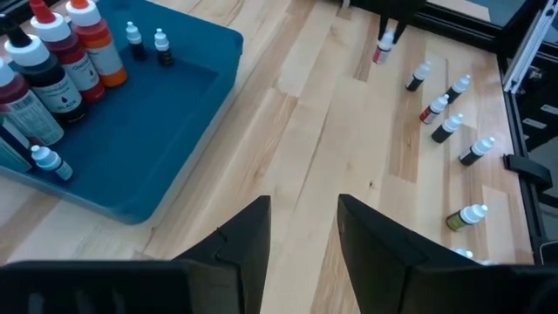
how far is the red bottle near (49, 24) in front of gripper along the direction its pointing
about 19.1 centimetres
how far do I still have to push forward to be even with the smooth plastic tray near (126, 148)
about 20.3 centimetres
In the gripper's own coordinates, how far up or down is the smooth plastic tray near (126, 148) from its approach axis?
down 4.1 centimetres
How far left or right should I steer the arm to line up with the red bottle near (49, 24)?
left 22.7 centimetres
